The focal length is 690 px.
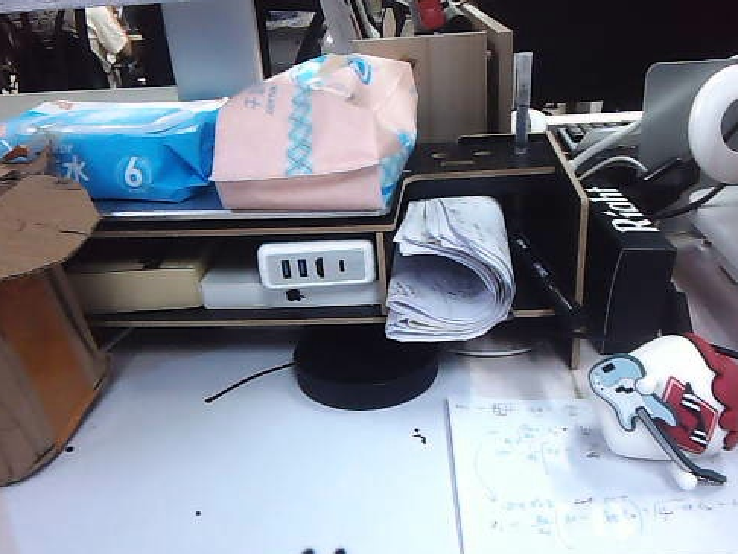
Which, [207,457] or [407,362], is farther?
[407,362]

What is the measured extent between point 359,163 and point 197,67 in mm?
239

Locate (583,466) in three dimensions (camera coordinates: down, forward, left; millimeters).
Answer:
(105, 377, -119)

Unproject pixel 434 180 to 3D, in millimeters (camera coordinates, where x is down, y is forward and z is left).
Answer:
(-75, 536, -51)

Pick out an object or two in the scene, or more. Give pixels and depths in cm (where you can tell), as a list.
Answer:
- wooden desk shelf (507, 232)
- doll (673, 404): 34.4 cm

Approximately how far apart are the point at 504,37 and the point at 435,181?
0.165 metres

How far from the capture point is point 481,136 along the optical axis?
624 millimetres

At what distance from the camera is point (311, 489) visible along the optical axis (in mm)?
377

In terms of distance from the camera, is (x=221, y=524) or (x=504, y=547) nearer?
(x=504, y=547)

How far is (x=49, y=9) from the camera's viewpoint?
48.4cm

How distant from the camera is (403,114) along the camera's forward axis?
1.710 feet

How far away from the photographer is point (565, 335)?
477mm

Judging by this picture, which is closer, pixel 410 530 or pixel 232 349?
pixel 410 530

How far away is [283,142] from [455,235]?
0.123 meters

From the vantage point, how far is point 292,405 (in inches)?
17.85

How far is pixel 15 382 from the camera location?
383 mm

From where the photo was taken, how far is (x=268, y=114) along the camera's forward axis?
1.479 feet

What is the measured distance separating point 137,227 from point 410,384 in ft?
0.681
